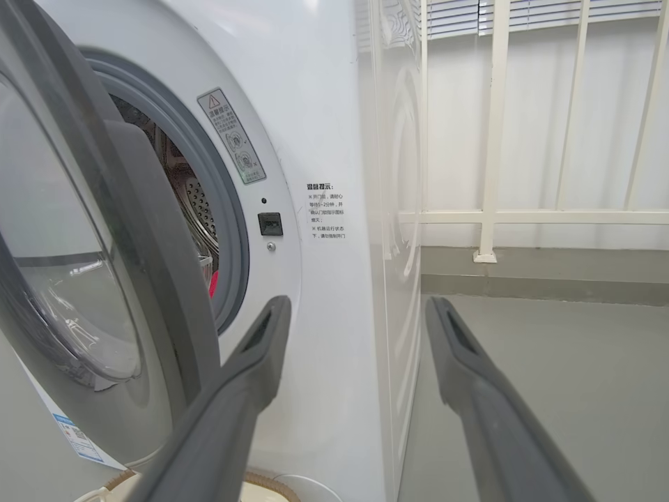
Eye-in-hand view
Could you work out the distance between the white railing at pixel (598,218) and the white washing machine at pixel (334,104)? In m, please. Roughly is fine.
1.01
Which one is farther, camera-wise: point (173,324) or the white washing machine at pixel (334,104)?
white washing machine at pixel (334,104)
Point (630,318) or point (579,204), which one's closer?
point (630,318)
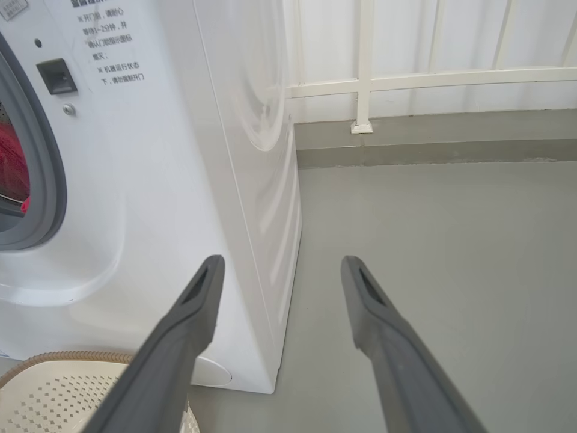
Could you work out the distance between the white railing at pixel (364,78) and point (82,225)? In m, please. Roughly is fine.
0.86
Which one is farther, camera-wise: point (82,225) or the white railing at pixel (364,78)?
white railing at pixel (364,78)
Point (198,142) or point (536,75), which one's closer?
point (198,142)
